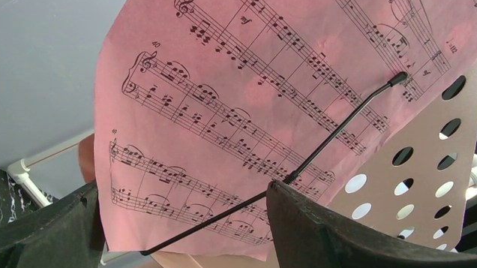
How close are the fingertips to the pink music page, distance-wise? -> 7.9 cm.
